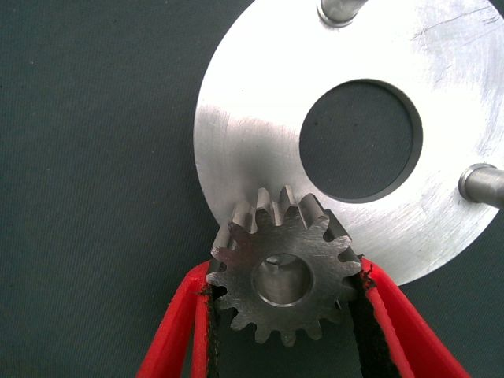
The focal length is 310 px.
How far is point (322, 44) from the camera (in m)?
0.116
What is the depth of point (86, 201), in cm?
13.8
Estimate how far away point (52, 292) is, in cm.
14.8
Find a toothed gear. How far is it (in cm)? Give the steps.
Position in the image: (279, 251)
Edge pixels: (220, 231), (338, 300)
Size in pixels = sqrt((338 - 220)^2 + (300 - 231)^2) = 137 px
True size: about 3.7 cm
Depth = focal length * true size / size in pixels = 310 * 3.7 / 137 = 8.4 cm
